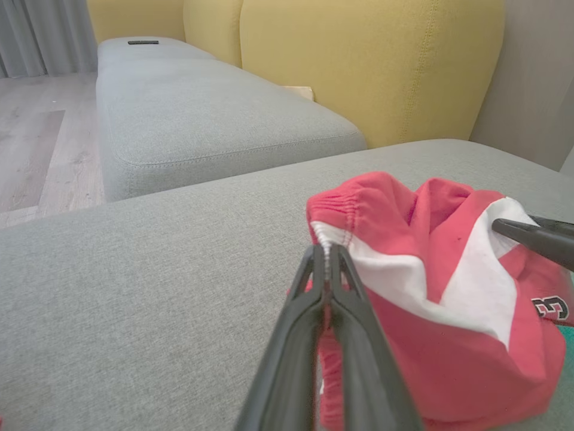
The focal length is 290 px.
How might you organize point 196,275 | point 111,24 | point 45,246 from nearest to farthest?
1. point 196,275
2. point 45,246
3. point 111,24

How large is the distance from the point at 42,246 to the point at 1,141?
169.1 cm

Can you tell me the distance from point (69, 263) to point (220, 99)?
0.581 m

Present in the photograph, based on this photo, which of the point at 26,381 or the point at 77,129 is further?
the point at 77,129

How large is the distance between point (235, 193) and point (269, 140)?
286 millimetres

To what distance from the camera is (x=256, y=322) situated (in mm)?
195

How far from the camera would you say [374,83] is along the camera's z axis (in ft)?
2.328

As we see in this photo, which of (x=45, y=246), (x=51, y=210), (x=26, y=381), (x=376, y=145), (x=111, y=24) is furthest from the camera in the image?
(x=111, y=24)

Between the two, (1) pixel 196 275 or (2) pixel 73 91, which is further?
(2) pixel 73 91

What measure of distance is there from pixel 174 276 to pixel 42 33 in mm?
3589

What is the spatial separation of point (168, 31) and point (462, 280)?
2.789 meters

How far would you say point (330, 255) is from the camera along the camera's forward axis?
94 millimetres

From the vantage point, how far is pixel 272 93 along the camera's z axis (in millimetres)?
866

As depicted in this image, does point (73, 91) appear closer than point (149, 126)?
No

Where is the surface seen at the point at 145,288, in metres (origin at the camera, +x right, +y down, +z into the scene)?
(-0.102, 0.053, 0.223)

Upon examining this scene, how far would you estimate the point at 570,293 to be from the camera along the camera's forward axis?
0.560 feet

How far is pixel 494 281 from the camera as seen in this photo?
153 millimetres

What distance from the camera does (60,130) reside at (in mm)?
1618

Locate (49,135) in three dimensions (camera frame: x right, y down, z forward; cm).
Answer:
(-114.5, -38.6, 154.4)

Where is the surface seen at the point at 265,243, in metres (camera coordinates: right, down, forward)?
(-0.018, 0.025, 0.263)

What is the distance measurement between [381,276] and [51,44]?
3.736 metres

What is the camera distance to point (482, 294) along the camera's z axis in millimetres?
151

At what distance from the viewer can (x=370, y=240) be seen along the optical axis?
0.106 m
